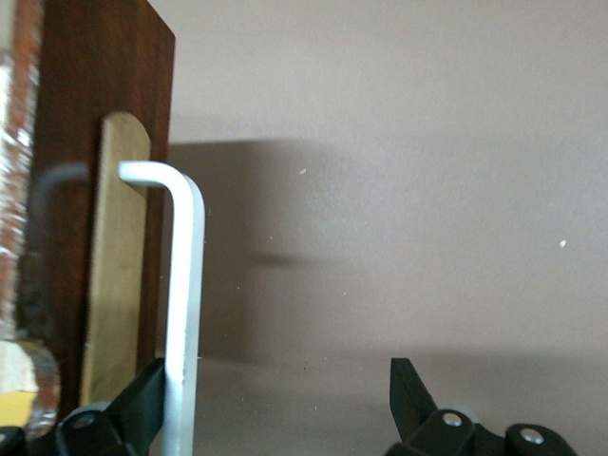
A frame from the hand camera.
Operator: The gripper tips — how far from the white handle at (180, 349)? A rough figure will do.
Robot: 2 in
